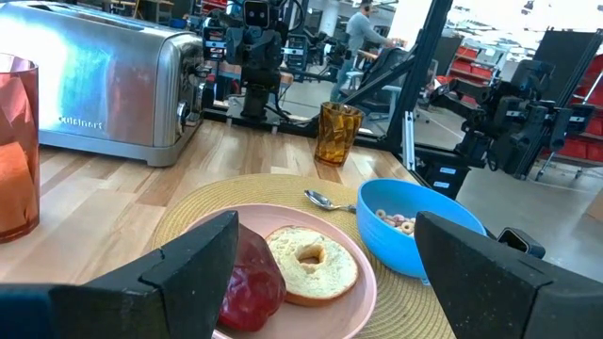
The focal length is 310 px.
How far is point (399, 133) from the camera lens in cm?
78.7

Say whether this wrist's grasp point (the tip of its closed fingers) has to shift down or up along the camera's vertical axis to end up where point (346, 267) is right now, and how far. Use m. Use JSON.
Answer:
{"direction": "down", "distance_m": 0.079}

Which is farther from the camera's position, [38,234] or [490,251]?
[38,234]

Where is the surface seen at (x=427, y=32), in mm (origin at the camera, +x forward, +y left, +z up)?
(688, -281, 318)

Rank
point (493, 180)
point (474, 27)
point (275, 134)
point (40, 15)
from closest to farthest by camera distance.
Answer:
1. point (40, 15)
2. point (275, 134)
3. point (493, 180)
4. point (474, 27)

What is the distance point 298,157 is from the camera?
0.64m

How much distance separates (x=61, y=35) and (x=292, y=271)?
0.42 metres

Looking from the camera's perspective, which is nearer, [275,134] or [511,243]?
[511,243]

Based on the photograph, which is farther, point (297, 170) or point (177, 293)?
point (297, 170)

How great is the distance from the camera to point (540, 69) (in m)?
0.68

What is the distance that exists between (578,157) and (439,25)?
4618 millimetres

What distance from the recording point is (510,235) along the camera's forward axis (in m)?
0.41

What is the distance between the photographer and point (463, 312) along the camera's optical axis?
8.1cm

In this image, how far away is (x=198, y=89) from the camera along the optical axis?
57.2cm

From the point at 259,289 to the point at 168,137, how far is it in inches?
12.79

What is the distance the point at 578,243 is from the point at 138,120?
11.281 feet

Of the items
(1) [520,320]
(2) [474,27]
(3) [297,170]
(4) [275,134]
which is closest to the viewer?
(1) [520,320]

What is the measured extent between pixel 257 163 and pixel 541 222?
127.28 inches

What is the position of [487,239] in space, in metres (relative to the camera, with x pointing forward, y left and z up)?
(0.083, -0.050, -0.018)

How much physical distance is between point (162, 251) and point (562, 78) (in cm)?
441.3

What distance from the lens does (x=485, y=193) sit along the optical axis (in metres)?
3.17

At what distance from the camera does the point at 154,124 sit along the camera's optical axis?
0.44 meters

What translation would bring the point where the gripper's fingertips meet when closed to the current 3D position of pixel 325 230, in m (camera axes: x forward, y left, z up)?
(0.262, -0.017, -0.051)

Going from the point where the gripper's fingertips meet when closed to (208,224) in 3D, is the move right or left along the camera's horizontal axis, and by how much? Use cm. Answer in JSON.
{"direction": "left", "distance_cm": 3.9}

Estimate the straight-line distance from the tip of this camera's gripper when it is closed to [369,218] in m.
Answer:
0.24

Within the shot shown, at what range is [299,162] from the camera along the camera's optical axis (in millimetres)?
616

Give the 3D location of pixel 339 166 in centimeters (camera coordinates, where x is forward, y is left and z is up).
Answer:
(64.2, -7.6, 1.3)
